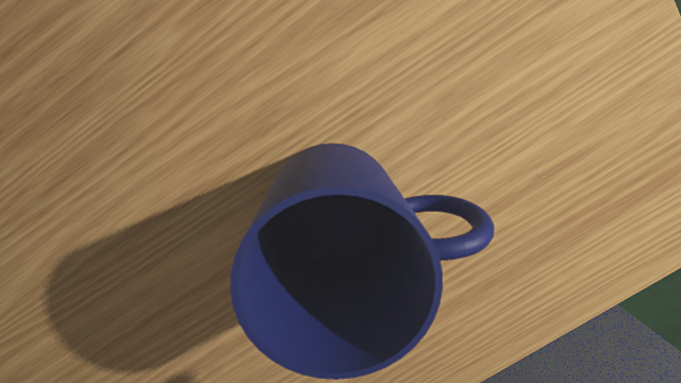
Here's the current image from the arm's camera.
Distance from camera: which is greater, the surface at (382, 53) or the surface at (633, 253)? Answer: The surface at (633, 253) is the farther one.
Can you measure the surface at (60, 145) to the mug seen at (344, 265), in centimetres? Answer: Around 19.0 centimeters.
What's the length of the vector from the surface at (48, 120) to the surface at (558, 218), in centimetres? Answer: About 32.8 centimeters apart.
